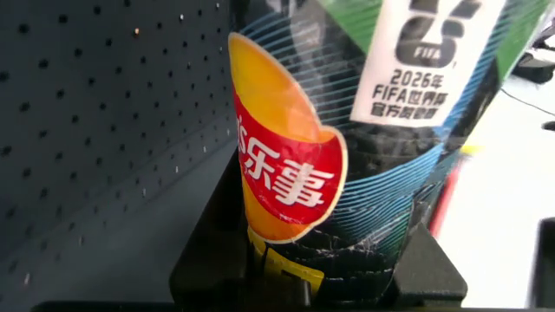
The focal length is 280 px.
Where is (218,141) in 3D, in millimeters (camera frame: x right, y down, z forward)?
(-87, -28, 415)

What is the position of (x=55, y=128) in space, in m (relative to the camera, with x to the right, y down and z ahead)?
(-0.178, -0.026, 0.224)

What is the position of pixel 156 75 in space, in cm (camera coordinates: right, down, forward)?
(-12.1, -8.5, 27.9)

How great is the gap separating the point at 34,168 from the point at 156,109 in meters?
0.117

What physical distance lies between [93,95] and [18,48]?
0.192ft

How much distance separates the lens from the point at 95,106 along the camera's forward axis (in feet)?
0.797

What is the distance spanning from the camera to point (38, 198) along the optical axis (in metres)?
0.238

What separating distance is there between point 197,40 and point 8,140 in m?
0.187

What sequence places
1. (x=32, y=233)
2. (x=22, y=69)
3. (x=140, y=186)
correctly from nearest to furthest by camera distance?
(x=22, y=69)
(x=32, y=233)
(x=140, y=186)

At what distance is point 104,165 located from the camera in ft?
0.906

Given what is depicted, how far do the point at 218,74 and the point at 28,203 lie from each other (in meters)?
0.231

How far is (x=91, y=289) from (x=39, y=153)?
0.146 metres

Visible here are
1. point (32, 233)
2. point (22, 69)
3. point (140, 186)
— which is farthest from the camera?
point (140, 186)

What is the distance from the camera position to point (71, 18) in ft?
0.660

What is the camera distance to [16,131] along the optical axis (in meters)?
0.204

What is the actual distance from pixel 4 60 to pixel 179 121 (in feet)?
0.543

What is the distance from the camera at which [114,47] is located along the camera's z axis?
23.4cm

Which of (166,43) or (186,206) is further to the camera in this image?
(186,206)

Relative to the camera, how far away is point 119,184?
0.990 feet

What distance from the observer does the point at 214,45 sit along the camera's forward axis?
0.326 meters

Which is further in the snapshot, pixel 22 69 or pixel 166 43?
pixel 166 43

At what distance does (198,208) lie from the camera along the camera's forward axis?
0.355 meters

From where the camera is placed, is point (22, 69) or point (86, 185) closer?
point (22, 69)
